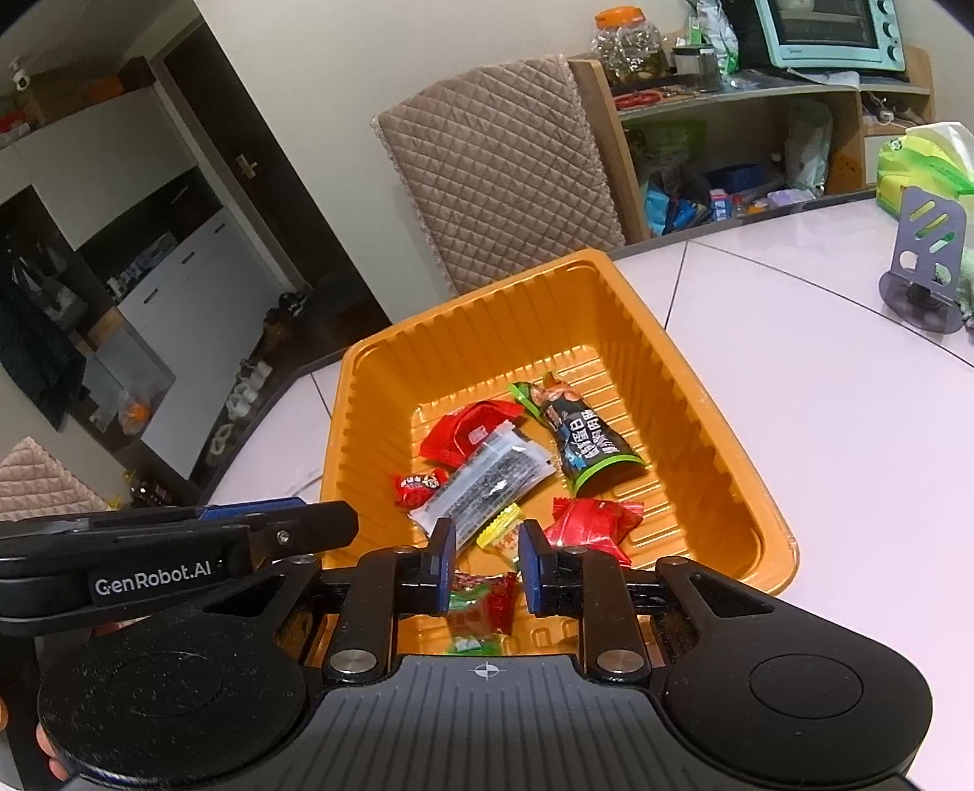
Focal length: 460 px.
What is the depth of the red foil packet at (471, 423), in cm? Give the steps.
Real size ≈ 6.3 cm
Endpoints: (430, 459), (500, 400)
Size in pixels = √((500 − 430)² + (459 − 400)²) = 92 px
Distance = focal length × real size / size in pixels = 460 × 6.3 / 92 = 31.5 cm
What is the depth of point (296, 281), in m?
2.896
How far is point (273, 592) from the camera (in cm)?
8.1
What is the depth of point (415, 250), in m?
1.268
